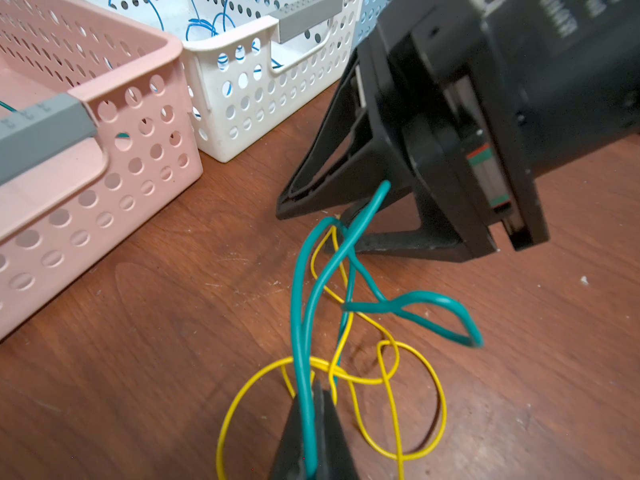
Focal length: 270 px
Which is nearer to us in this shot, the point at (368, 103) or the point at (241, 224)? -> the point at (368, 103)
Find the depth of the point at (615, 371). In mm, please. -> 149 millimetres
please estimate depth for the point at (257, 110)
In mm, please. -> 209 millimetres
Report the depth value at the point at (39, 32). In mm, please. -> 199 millimetres
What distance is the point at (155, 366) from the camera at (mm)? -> 131 millimetres
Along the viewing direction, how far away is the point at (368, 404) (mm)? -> 130 millimetres
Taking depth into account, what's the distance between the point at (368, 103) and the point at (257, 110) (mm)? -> 133 millimetres
